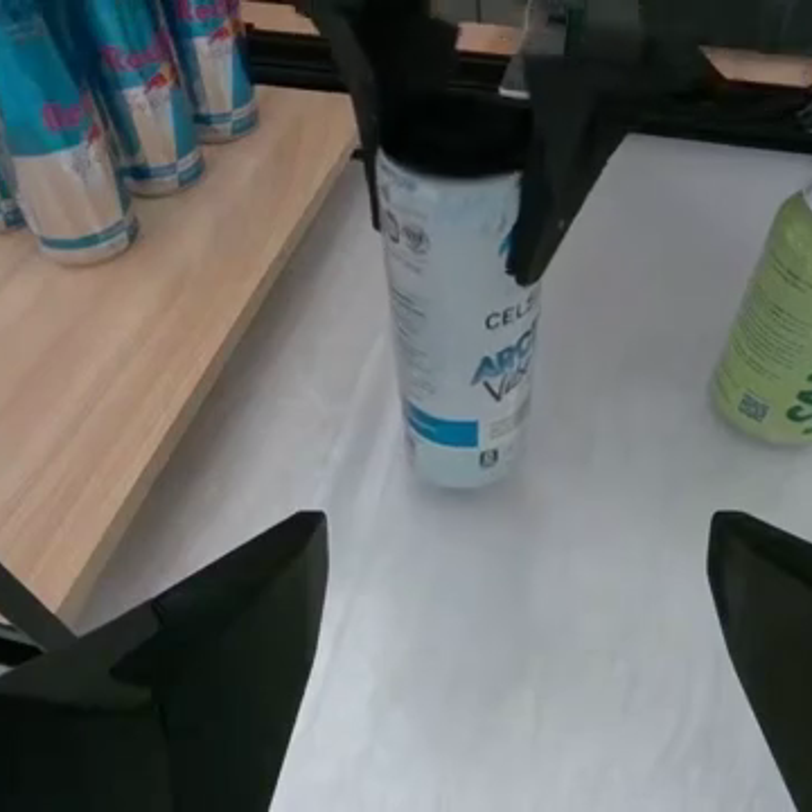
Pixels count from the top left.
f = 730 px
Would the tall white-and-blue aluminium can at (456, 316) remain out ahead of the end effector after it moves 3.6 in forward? yes
